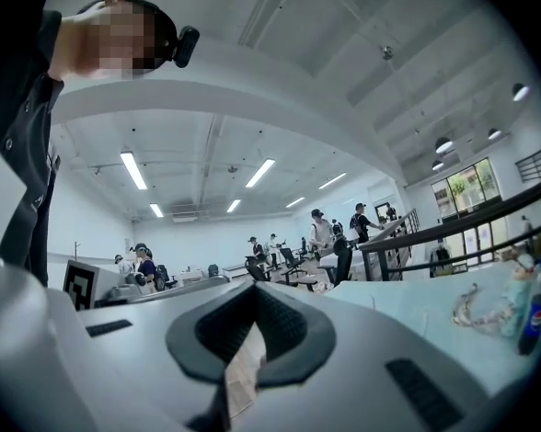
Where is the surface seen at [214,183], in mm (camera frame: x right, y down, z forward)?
(-1891, -1121, 4442)

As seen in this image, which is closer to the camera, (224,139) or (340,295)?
(340,295)

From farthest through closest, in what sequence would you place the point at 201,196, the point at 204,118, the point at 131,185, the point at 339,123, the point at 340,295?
the point at 201,196, the point at 131,185, the point at 204,118, the point at 339,123, the point at 340,295

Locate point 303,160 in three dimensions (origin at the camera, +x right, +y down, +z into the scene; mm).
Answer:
(1126, -1887, 4502)

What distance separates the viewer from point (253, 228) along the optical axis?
6.169m

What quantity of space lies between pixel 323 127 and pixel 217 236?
530.0 centimetres

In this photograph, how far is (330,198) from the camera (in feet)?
19.202

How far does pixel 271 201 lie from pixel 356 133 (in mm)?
4776

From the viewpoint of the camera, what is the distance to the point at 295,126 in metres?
1.132

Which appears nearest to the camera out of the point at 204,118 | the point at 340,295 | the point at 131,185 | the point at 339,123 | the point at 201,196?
the point at 340,295

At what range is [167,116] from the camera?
163.0 centimetres

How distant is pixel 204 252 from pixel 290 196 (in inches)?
177.81

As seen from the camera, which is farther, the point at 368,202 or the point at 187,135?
the point at 368,202

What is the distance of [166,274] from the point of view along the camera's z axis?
4169 mm

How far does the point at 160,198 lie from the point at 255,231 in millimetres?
4007

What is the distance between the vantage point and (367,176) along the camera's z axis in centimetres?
477.8

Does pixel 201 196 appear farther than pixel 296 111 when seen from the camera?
Yes

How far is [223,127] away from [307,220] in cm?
496.5

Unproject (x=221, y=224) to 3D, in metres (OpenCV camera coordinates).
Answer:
(-2.063, 0.371, 5.594)

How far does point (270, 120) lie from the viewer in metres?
1.007

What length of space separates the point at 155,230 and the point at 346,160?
797.6 centimetres

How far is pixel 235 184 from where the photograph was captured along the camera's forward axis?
4886 mm

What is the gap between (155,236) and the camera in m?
4.359
